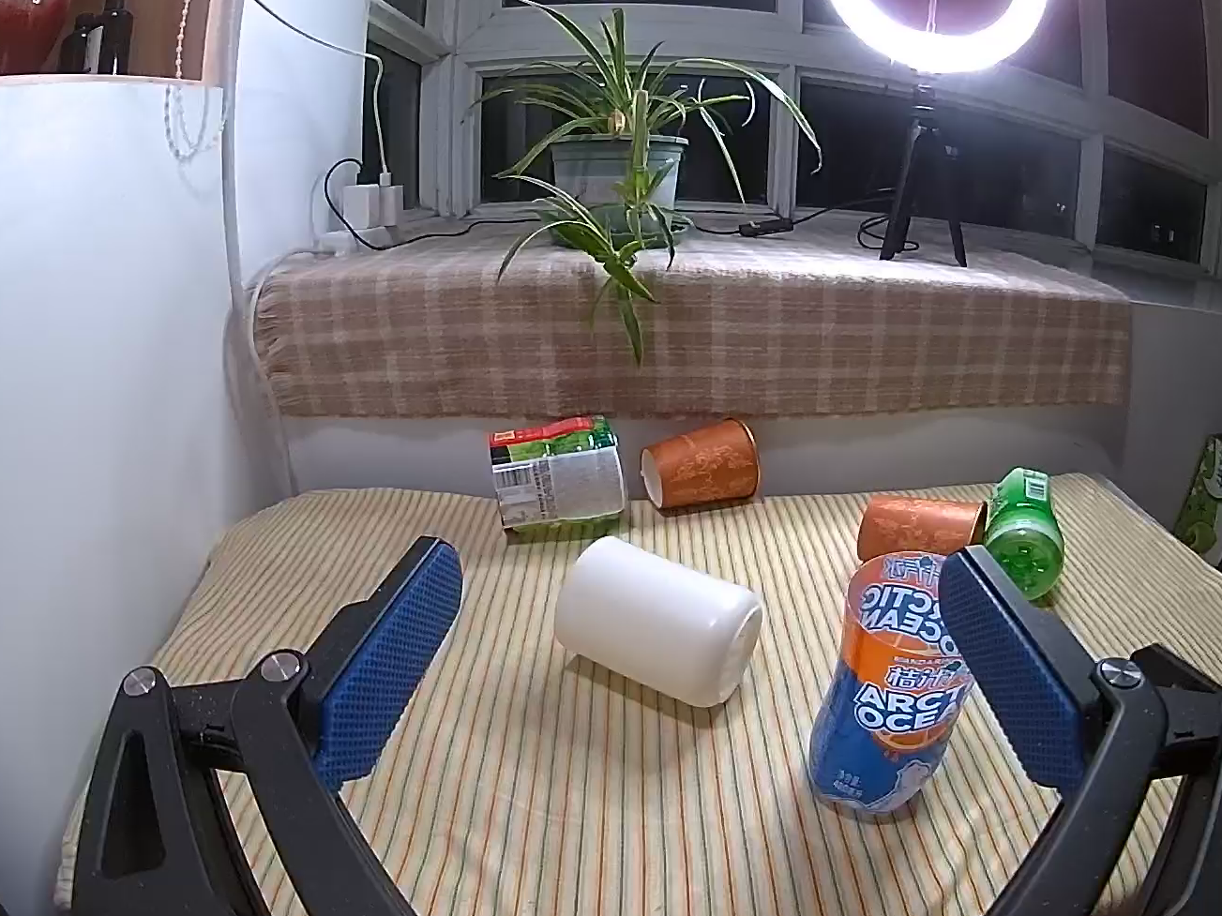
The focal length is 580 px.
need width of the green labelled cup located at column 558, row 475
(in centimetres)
9
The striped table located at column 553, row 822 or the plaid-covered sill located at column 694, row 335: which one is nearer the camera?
striped table
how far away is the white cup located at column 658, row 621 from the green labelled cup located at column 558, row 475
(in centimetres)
16
